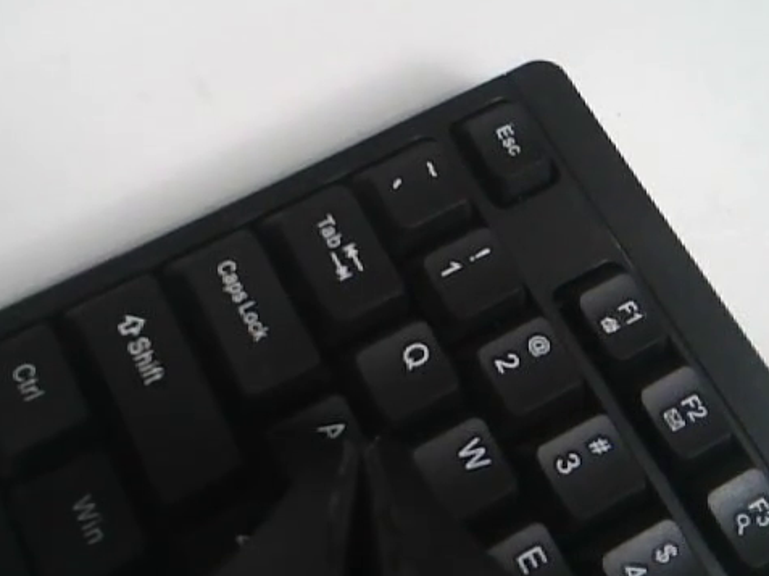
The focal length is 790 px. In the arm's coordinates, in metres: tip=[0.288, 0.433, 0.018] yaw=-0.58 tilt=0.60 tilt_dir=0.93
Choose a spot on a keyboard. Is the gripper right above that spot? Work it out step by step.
Keyboard: pixel (469, 288)
Going straight down, the gripper lands at: (355, 536)
Offset right in the picture ≈ 0.019 m
Offset up in the picture ≈ 0.042 m
Picture right, in the arm's axes = (cos(yaw), sin(yaw)) = (cos(-0.58), sin(-0.58)) = (0.836, -0.548)
Picture up, in the arm's axes = (-sin(yaw), cos(yaw)) = (0.548, 0.836)
Move = offset right · picture right + offset up · picture up = 0.019 · (0.836, -0.548) + 0.042 · (0.548, 0.836) = (0.039, 0.025) m
New position = tip + move = (0.288, 0.433) + (0.039, 0.025) = (0.327, 0.458) m
Distance to move = √(0.039² + 0.025²) = 0.046 m
Lined up (within 0.02 m)? 0.046 ≥ 0.02, so no
